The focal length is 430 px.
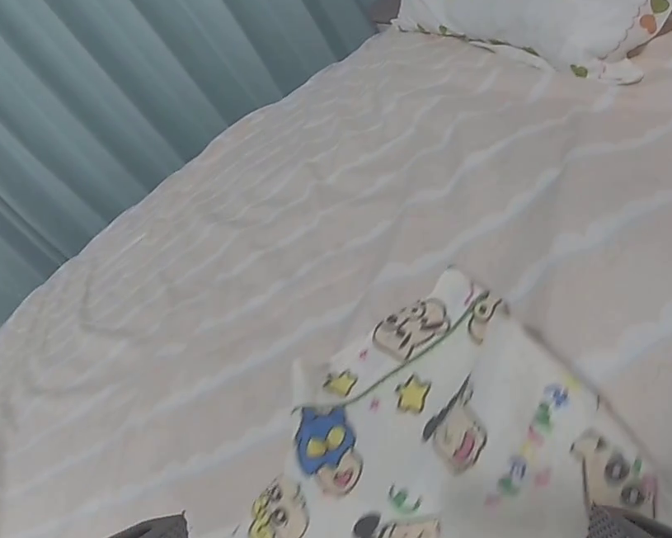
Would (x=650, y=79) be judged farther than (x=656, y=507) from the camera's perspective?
Yes

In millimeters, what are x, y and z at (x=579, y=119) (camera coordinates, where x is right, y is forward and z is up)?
(213, 336, 137)

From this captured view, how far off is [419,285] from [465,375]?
0.092 metres

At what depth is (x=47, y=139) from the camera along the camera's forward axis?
4.037 feet

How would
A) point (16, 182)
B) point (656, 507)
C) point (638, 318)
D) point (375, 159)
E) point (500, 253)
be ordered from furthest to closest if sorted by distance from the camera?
point (16, 182)
point (375, 159)
point (500, 253)
point (638, 318)
point (656, 507)

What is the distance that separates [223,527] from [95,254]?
953 mm

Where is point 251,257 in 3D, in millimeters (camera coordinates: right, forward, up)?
(-96, 490, 13)

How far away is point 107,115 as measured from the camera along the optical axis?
4.082 ft

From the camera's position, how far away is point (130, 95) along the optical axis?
1.231 m

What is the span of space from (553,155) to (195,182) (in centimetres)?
75.5

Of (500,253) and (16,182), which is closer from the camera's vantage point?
(500,253)

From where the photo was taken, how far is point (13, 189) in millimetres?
1269

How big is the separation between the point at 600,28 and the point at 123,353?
26.12 inches

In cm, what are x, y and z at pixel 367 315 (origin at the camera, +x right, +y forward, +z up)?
(2.3, 31.3, -3.4)

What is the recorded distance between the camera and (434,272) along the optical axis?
12.02 inches

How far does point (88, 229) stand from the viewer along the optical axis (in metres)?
1.415

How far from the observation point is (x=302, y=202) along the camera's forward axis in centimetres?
51.9

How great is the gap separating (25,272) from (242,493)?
5.139ft

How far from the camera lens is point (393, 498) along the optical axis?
19.5 centimetres

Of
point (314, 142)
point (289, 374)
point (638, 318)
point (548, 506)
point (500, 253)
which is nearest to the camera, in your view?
point (548, 506)

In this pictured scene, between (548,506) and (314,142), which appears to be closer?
(548,506)

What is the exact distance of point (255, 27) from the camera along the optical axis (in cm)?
120.9

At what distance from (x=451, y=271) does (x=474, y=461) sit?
151 mm
